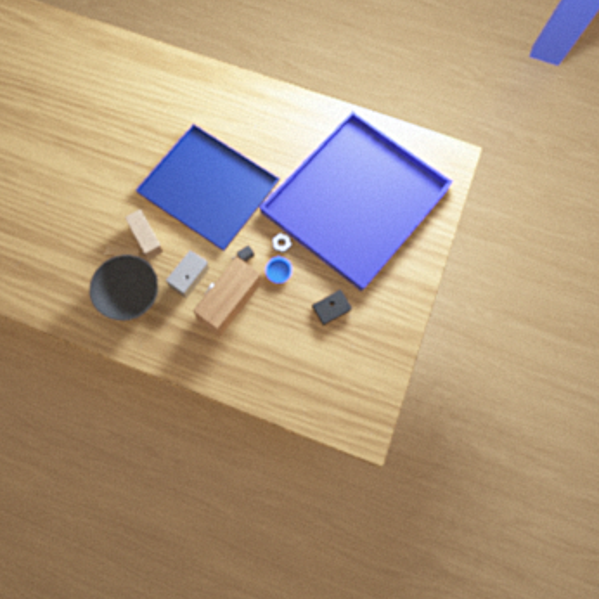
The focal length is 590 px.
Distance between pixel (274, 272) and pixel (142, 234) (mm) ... 279 mm
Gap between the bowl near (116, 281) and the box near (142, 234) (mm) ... 17 mm
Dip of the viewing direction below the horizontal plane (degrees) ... 73°
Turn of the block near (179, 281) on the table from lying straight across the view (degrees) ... 56°
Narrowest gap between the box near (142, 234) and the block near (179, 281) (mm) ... 56 mm
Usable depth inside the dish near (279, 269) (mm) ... 11 mm
